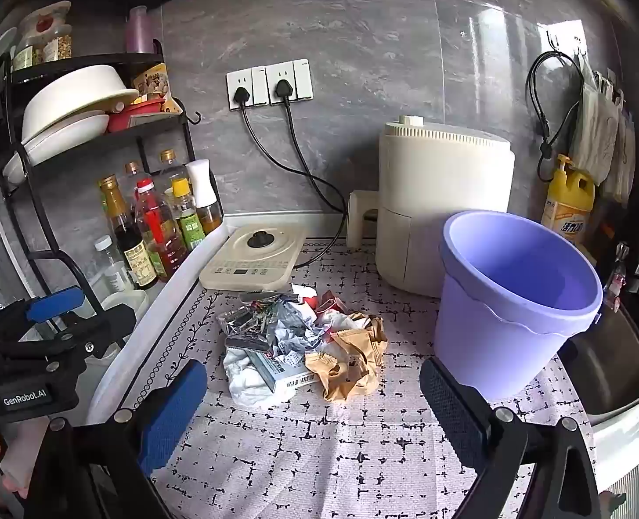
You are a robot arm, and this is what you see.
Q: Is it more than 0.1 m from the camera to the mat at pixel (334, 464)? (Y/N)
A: Y
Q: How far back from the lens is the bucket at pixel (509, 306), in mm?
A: around 163 mm
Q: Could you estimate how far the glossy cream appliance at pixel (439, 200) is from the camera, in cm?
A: around 31.9 cm
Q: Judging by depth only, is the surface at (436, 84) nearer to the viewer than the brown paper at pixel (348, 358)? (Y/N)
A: N
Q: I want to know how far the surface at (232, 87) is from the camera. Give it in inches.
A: around 18.3 in
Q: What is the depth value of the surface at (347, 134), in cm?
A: around 50.6 cm
